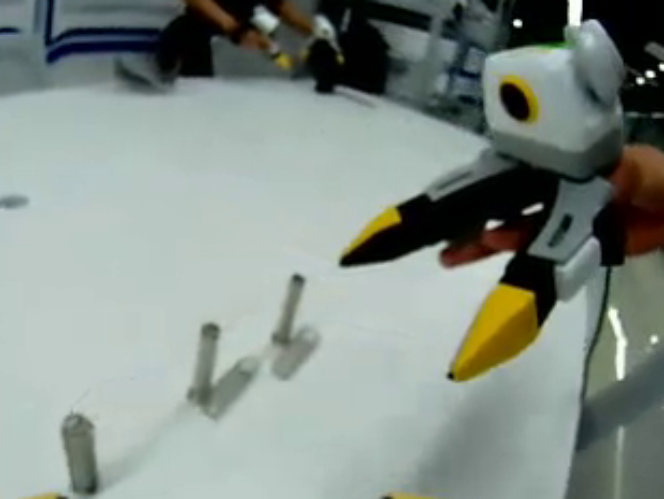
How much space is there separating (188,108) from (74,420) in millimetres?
872

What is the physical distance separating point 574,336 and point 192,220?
46.8 cm

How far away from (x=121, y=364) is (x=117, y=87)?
0.98 meters

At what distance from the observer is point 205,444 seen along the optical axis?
24.1 cm

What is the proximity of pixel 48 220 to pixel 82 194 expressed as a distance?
0.08m

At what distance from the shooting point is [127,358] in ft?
0.92

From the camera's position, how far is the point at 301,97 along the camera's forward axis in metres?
1.35

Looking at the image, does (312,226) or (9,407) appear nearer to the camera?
(9,407)

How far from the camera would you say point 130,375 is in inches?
10.52

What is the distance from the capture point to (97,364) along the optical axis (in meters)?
0.27

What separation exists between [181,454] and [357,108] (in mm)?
1313

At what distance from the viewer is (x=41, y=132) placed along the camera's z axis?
626 mm

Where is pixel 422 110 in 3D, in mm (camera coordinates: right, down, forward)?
(503, -728, 2330)

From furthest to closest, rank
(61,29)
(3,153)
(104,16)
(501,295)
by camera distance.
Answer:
1. (104,16)
2. (61,29)
3. (3,153)
4. (501,295)

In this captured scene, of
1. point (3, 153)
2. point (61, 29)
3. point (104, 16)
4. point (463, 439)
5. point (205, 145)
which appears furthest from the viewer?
point (104, 16)

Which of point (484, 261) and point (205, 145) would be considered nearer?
point (484, 261)

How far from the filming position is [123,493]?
0.19 metres

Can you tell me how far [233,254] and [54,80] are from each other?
2.11m

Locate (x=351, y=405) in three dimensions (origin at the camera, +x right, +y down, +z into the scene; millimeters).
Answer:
(16, 107, 305)

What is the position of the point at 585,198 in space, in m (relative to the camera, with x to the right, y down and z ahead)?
(0.130, -0.027, 0.204)

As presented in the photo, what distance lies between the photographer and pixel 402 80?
2.33 meters

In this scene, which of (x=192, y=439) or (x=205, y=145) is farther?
(x=205, y=145)

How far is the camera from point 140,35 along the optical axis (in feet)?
7.25
